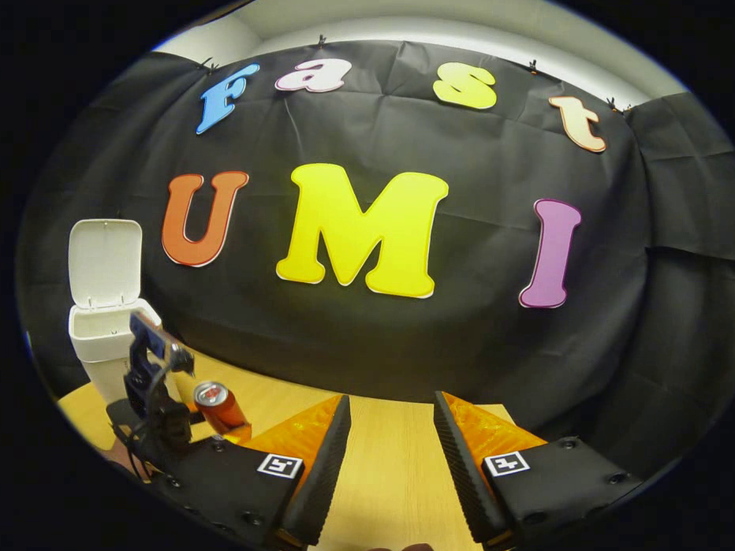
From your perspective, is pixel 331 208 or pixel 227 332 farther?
pixel 227 332

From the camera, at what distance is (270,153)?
58.0 cm

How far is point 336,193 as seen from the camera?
0.556 m

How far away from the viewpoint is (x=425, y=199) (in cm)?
53.5

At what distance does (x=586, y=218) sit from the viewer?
0.475 m

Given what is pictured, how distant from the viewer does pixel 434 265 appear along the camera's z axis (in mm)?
542

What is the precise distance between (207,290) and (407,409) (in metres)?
0.687

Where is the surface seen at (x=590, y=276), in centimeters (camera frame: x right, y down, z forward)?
(60.3, -0.4, 48.6)

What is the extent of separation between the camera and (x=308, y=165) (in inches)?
22.27

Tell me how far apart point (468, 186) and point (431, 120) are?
23.9 cm

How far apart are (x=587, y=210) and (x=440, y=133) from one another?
471mm

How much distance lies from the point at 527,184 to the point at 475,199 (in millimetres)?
164

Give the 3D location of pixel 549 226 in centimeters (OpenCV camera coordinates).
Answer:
(44.0, -14.3, 48.8)

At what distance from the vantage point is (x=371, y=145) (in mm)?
546

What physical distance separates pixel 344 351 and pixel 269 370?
0.273m

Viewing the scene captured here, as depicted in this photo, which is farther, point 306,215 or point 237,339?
point 237,339

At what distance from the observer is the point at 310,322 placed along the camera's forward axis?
0.593 meters

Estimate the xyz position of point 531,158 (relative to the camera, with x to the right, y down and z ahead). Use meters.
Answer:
(0.431, -0.369, 0.504)

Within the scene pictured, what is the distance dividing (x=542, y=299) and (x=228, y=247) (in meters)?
0.832

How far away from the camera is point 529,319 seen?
20.84 inches
